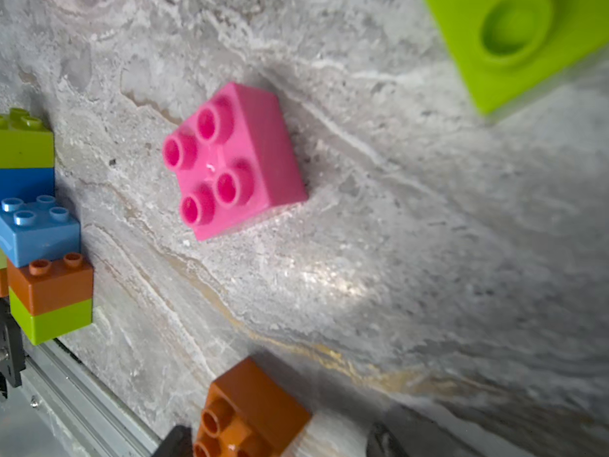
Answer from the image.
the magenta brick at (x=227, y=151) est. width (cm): 3.5
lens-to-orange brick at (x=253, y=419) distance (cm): 10.5
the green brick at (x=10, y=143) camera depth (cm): 17.2
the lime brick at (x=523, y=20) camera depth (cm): 4.7
